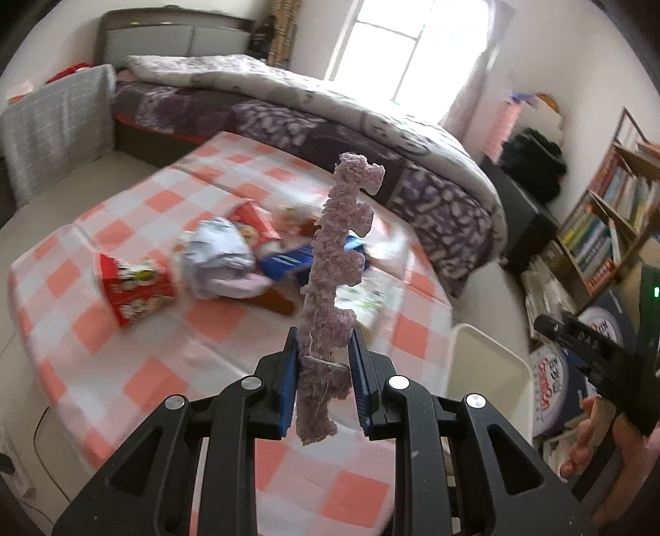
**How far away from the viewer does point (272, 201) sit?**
about 43.6 cm

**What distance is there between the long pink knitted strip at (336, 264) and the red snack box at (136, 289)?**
about 22.3 cm

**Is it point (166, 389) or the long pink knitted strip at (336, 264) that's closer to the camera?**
the long pink knitted strip at (336, 264)

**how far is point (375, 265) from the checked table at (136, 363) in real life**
about 36.2 cm

